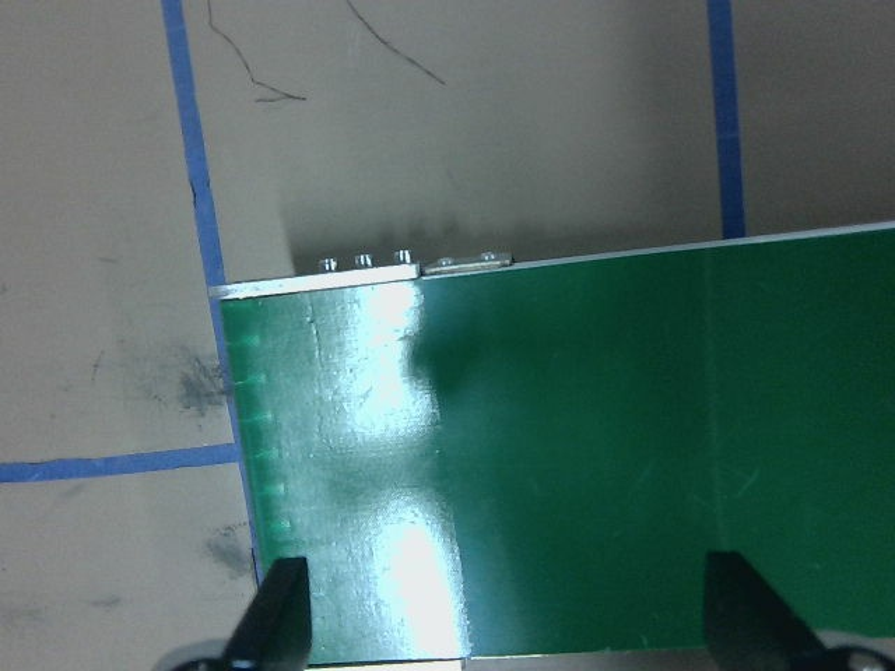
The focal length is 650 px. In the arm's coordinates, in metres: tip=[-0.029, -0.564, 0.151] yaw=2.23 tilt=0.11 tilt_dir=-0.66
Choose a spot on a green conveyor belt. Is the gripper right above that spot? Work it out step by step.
Green conveyor belt: pixel (505, 460)
Where the gripper would land: (507, 461)
Gap right in the picture ≈ -0.001 m
Gap up in the picture ≈ 0.001 m
Picture right, in the arm's axes = (cos(yaw), sin(yaw)) = (cos(2.23), sin(2.23)) = (-0.612, 0.790)
Picture up, in the arm's axes = (-sin(yaw), cos(yaw)) = (-0.790, -0.612)
Move = gap right × picture right + gap up × picture up = -0.001 × (-0.612, 0.790) + 0.001 × (-0.790, -0.612) = (0.000, -0.001) m
Target = tip + move = (-0.029, -0.564) + (0.000, -0.001) = (-0.029, -0.565) m
Length of the move = √(0.000² + (-0.001)²) = 0.001 m
Lined up (within 0.02 m)? 0.001 < 0.02, so yes
